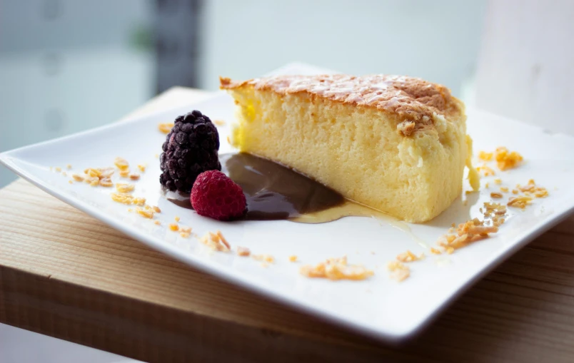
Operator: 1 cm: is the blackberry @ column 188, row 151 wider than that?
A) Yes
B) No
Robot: A) Yes
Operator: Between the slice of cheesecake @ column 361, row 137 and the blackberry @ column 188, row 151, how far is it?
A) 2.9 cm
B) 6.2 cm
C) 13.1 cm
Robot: B) 6.2 cm
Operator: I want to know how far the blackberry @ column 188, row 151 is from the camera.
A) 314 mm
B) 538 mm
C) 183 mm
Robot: A) 314 mm
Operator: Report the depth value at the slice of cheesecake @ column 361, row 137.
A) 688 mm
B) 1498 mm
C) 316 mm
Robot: C) 316 mm
